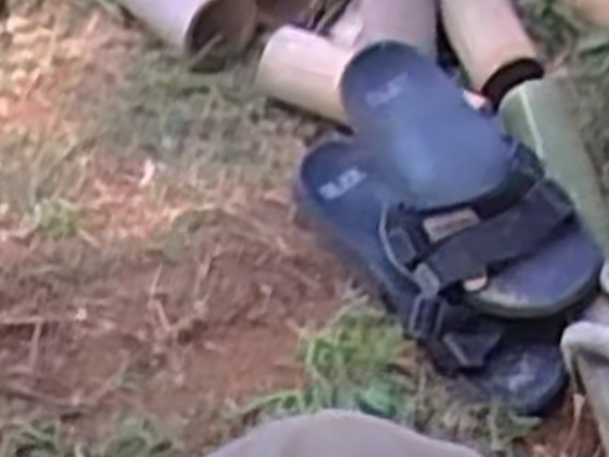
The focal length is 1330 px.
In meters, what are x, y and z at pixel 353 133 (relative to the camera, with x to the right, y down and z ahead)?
(0.040, -0.077, 1.088)

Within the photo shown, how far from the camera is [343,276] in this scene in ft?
3.421

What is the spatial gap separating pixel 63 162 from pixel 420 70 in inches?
12.46

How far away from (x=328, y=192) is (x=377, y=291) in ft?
0.313

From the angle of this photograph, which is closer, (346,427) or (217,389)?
(346,427)

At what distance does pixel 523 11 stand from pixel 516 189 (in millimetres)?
281

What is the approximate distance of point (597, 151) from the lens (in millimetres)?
1115

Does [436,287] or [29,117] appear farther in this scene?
[29,117]

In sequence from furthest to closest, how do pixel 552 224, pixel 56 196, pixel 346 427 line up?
pixel 56 196, pixel 552 224, pixel 346 427

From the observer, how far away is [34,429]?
98.2 cm

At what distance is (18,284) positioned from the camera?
1.056 meters

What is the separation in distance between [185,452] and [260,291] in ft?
0.465

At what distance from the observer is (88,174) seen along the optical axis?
1.145 metres

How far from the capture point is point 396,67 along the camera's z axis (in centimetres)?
109.5

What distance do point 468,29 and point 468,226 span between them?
268 millimetres

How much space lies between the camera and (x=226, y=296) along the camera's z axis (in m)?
1.033

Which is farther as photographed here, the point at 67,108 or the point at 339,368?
the point at 67,108

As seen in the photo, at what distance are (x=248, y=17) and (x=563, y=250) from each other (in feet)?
1.311

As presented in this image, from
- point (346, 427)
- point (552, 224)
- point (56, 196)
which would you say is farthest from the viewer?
point (56, 196)

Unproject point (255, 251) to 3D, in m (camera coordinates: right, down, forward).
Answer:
(-0.039, 0.018, 1.055)

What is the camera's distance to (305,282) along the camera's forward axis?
104.1 cm

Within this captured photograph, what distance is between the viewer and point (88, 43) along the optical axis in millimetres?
1278

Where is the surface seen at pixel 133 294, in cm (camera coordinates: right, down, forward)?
(-13.2, 5.2, 104.6)
